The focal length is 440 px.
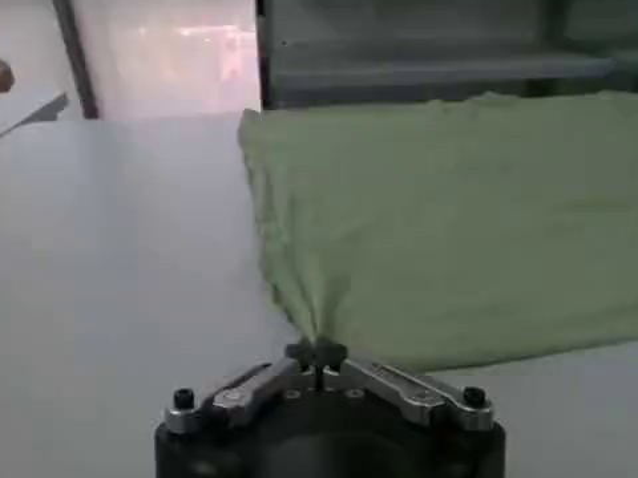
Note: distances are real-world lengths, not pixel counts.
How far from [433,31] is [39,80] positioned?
1.46m

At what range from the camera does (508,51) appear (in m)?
1.31

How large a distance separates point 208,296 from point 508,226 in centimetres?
23.3

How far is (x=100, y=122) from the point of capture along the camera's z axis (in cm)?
58.9

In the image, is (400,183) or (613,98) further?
(613,98)

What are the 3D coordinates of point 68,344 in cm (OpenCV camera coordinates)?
(-14.1, 5.9, 23.5)

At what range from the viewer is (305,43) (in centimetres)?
142.0

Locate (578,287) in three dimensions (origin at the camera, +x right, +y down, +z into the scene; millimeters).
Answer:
(161, 30, 283)

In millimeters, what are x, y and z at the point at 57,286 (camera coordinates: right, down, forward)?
(-174, 31, 279)

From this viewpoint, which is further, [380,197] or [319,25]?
[319,25]

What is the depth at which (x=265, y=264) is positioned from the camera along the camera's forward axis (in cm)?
30.2

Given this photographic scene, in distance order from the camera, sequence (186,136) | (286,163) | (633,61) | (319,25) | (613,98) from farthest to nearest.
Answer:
(319,25), (633,61), (613,98), (186,136), (286,163)

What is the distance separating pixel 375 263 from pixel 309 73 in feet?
3.06

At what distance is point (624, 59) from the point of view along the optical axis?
1193 millimetres

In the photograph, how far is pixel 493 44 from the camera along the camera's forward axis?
1.41 m

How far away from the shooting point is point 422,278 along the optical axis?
0.956 ft

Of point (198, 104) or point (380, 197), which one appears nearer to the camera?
point (380, 197)

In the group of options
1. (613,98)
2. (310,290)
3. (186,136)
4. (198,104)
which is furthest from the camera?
(198,104)

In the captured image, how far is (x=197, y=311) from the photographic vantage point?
261mm

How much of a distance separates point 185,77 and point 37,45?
21.68 inches

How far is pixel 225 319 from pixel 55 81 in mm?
1790

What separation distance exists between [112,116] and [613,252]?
178.3 cm

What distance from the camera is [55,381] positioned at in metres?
0.21
